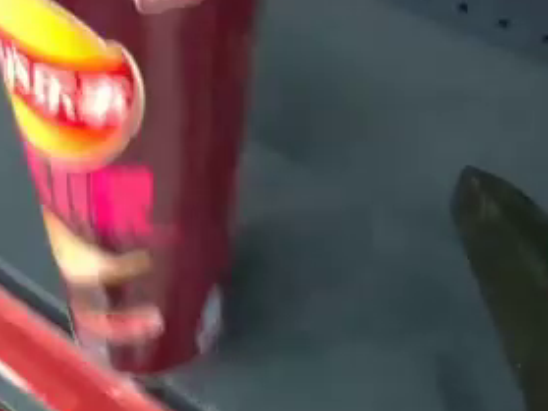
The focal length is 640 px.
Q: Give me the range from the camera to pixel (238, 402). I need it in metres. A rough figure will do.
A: 0.25 metres
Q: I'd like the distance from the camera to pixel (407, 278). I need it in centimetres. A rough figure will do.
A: 30 centimetres
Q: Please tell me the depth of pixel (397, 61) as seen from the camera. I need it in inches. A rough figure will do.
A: 15 inches
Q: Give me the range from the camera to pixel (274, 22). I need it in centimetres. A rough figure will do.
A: 40 centimetres
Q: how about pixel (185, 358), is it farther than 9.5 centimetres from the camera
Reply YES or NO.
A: YES
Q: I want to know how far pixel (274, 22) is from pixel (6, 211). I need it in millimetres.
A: 201 millimetres
